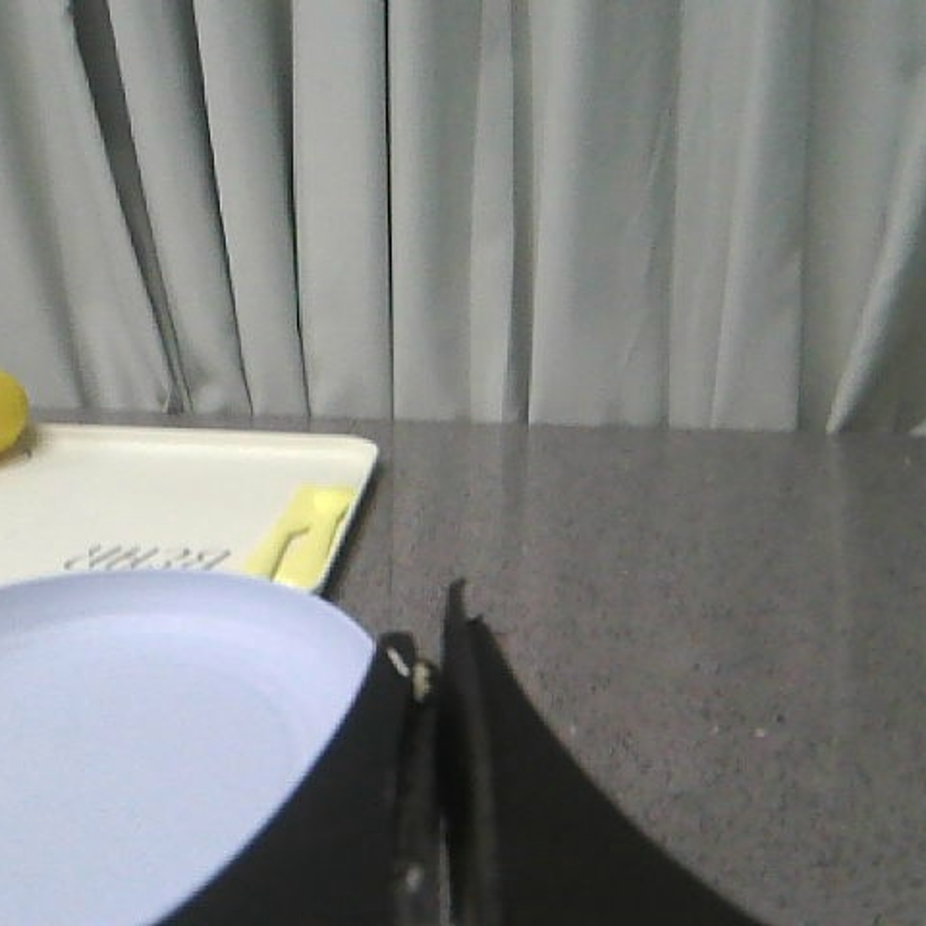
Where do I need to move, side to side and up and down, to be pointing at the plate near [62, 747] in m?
0.138 m to the left, 0.164 m down
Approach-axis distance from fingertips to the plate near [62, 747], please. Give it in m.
0.198 m
